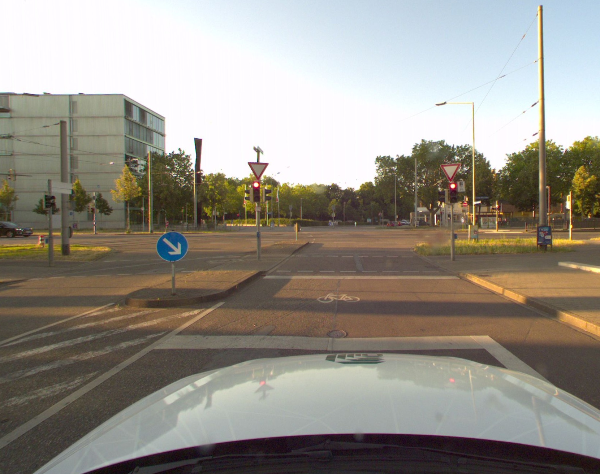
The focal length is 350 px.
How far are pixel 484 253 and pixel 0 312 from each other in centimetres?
1621

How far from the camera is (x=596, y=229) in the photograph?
31.6 m

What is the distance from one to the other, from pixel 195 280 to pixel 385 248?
41.3 feet

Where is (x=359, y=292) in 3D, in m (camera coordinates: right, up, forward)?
(1.38, -1.24, 7.79)

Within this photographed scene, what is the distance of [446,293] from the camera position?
7426 mm

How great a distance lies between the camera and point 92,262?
17354 millimetres

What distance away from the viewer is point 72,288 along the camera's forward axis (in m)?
10.0

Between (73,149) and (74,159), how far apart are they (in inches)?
73.6

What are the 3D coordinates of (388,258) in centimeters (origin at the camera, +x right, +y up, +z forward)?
(391, -93, 1473)

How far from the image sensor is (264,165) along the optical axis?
14483 millimetres

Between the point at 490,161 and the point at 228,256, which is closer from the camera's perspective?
the point at 228,256

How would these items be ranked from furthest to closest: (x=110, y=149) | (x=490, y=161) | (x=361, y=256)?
1. (x=110, y=149)
2. (x=490, y=161)
3. (x=361, y=256)

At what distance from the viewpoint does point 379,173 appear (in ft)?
224

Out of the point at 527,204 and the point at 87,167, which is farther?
the point at 87,167

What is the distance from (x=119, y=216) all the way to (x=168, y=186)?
47.0 feet

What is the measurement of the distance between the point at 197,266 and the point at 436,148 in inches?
2334

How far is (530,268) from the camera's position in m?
9.71

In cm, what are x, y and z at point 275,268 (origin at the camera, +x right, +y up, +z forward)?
(-75, -104, 1237)

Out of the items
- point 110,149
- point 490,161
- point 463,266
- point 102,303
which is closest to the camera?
point 102,303

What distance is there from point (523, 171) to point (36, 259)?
64.3 m

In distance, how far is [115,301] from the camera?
25.8 feet

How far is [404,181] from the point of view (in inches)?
2407
